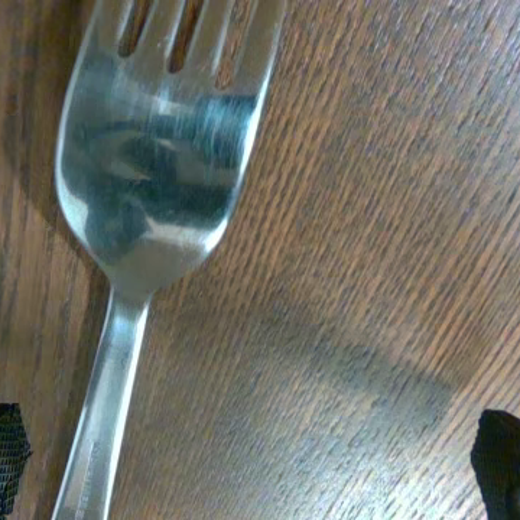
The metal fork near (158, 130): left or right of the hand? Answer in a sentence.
Measured against the claw, the metal fork near (158, 130) lies left.
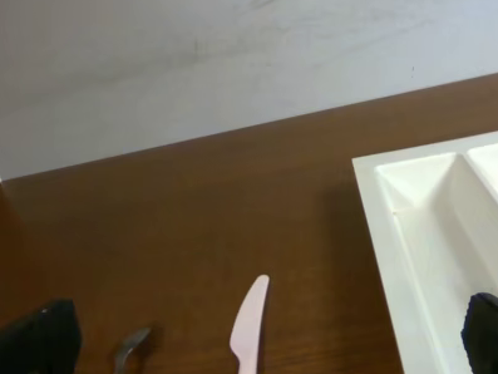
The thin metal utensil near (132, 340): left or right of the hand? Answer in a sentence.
Measured against the claw, the thin metal utensil near (132, 340) lies left.
